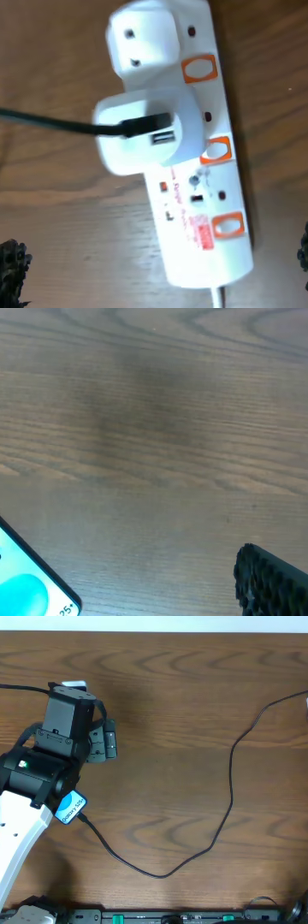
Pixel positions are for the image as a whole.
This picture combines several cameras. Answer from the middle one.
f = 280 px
fingertips → the phone at (x=14, y=578) = 252 mm
